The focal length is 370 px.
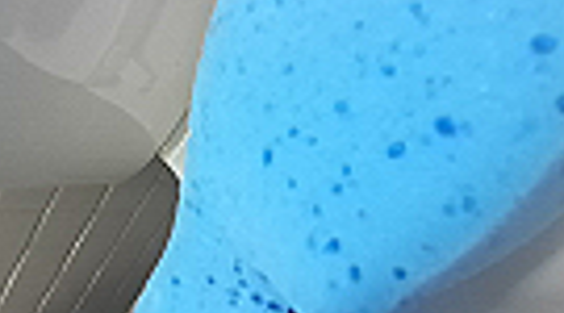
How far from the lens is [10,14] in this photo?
22.7 centimetres

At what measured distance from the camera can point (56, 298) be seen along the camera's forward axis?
694 mm

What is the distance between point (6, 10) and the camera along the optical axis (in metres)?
0.225

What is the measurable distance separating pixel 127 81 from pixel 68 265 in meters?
0.523

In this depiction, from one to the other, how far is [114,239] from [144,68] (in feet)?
1.654

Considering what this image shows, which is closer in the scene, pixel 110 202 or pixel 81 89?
pixel 81 89

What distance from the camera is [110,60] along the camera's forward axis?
283 millimetres

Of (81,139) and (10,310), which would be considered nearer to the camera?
(81,139)

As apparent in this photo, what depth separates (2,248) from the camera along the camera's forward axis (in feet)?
1.784

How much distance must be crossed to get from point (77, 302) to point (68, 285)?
7.5 cm

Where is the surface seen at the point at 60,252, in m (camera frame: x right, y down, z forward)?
(-0.396, 0.172, 0.625)

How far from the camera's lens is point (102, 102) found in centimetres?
29.6

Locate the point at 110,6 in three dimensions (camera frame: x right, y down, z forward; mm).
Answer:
(-127, -112, 262)

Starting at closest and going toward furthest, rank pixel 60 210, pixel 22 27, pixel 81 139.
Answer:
pixel 22 27 → pixel 81 139 → pixel 60 210

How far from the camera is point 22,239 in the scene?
0.558 m

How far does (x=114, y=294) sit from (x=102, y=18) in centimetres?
73.2

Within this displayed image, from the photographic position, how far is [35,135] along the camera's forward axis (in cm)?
28.6

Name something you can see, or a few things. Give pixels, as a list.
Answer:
- sponge (386, 135)
